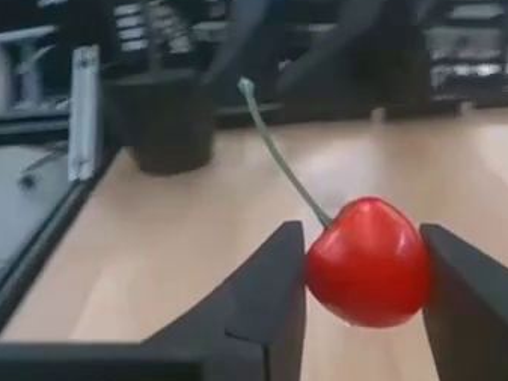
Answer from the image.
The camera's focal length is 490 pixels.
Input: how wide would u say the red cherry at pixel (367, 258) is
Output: 2.3cm
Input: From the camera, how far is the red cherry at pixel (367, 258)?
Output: 9.1cm
